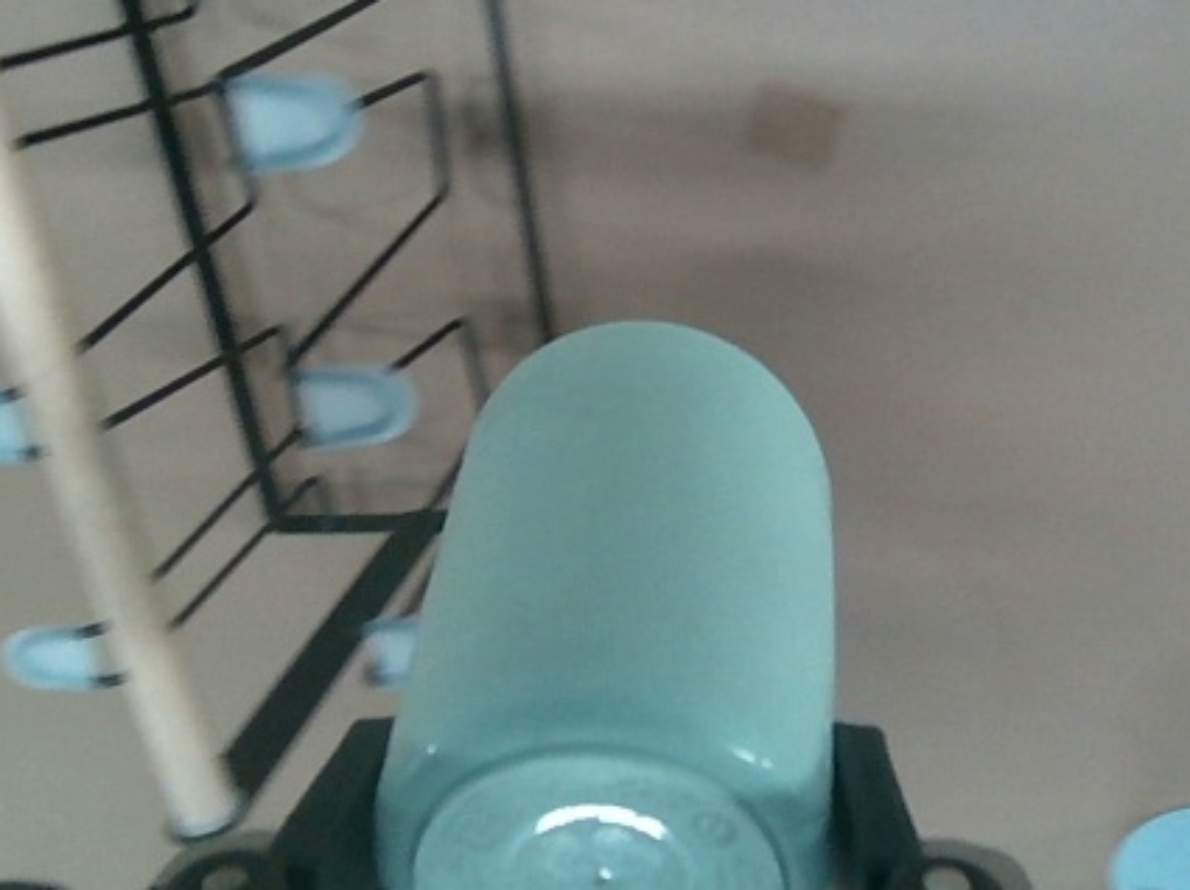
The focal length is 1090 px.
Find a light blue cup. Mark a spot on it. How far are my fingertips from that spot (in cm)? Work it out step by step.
Where the fingertips would meet: pixel (624, 776), depth ≈ 16.4 cm
Light blue cup: pixel (606, 796), depth ≈ 12.3 cm
Ahead = object depth − fingertip depth = 12.3 − 16.4 = -4.1 cm
Right of the fingertips ≈ 0.1 cm
Down from the fingertips ≈ -1.3 cm
Total distance = √(ahead² + right² + down²) = √((-4.1)² + 0.1² + (-1.3)²) = 4.3 cm
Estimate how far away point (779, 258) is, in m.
0.385
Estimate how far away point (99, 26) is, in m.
0.380
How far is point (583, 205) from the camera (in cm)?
38.5
